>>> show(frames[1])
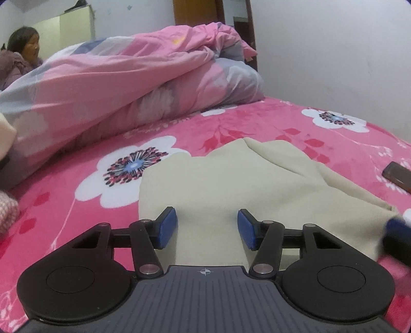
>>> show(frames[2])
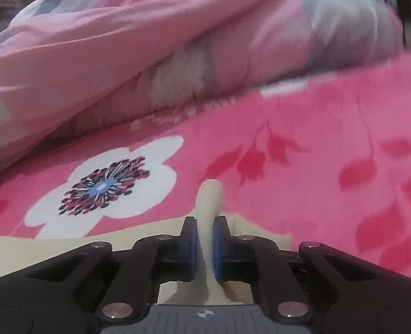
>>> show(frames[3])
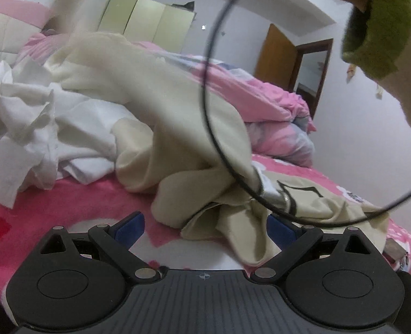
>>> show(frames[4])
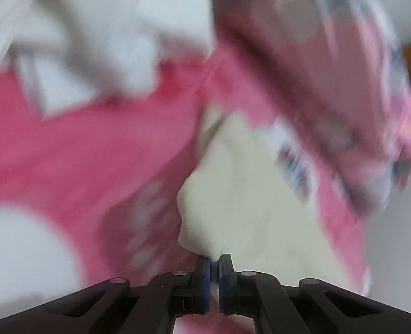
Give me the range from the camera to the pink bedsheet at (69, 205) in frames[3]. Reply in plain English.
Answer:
The depth is 18.3 cm.
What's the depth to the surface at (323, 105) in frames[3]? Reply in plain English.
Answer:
Maybe 187.3 cm.
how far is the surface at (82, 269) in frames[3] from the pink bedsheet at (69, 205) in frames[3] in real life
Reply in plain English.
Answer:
About 16.6 cm apart.
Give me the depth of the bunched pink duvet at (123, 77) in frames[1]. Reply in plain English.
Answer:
40.3 cm or so.
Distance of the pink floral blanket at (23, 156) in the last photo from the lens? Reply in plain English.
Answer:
14.0 cm.
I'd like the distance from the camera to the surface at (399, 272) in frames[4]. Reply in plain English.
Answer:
I'd say 136.2 cm.
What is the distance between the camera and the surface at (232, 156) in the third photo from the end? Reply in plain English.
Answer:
About 37.9 cm.
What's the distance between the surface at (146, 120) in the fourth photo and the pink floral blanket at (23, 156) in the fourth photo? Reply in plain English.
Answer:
Roughly 11.8 cm in a straight line.
